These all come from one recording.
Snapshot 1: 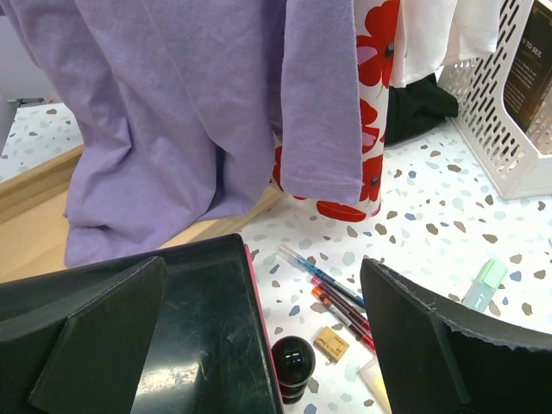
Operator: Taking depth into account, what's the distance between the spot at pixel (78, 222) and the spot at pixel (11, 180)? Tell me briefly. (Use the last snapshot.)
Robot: Somewhere around 123 mm.
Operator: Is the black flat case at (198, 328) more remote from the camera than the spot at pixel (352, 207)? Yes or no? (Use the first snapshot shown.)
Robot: No.
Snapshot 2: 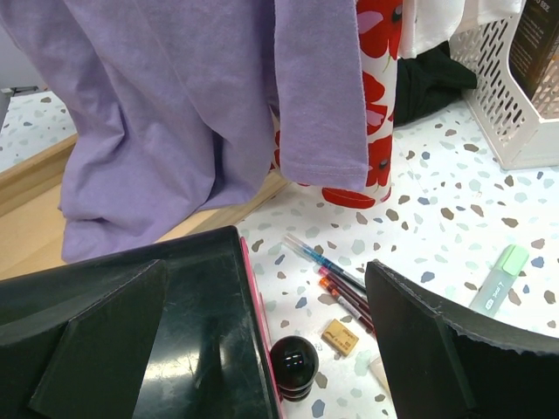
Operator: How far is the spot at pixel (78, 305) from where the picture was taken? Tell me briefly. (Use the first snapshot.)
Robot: Estimated at 88 mm.
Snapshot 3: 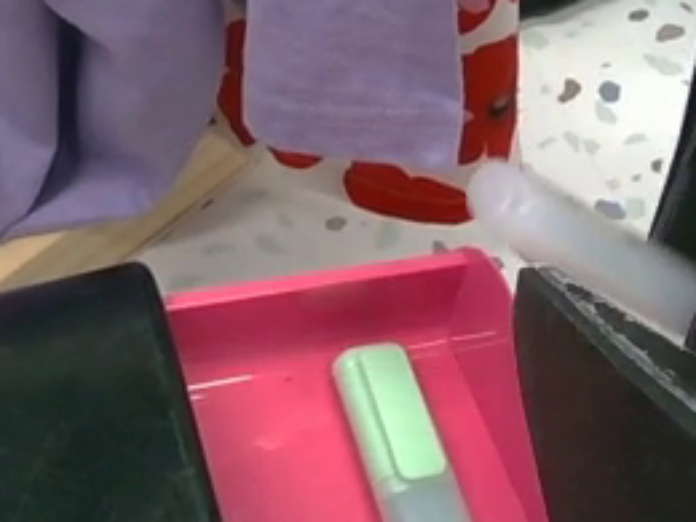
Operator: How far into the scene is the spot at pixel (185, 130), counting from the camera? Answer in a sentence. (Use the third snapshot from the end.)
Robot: The camera is 333 mm from the spot at pixel (185, 130).
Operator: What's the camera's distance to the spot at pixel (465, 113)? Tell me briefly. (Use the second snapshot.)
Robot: Close to 534 mm.
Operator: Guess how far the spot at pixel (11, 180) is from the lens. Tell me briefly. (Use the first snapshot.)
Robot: Looks like 431 mm.
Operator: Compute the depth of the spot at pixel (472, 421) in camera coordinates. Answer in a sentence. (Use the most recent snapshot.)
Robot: It's about 321 mm away.
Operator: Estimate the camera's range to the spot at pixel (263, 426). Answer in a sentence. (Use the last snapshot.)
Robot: I'd say 309 mm.
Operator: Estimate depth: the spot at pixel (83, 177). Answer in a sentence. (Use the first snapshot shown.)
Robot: Its depth is about 400 mm.
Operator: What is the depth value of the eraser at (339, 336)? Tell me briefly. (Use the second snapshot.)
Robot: Roughly 345 mm.
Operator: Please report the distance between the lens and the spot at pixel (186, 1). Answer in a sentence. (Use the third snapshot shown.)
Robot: The depth is 327 mm.
